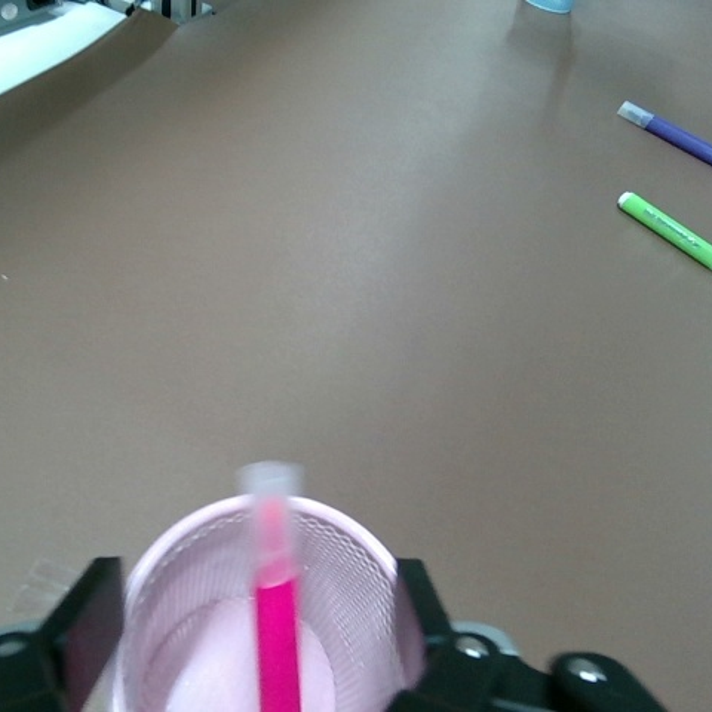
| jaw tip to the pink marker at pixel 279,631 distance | 0.8 in |
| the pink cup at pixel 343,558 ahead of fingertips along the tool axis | 1.2 in |
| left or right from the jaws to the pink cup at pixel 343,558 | Right |
